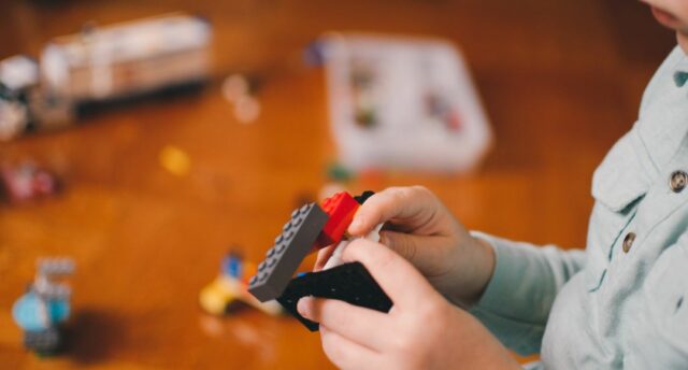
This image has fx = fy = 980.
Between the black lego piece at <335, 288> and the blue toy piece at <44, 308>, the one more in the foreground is the black lego piece.
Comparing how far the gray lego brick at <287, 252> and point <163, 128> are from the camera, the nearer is the gray lego brick at <287, 252>.
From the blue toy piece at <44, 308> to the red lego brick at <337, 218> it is 25.5 cm.
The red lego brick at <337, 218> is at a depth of 40.9 cm.
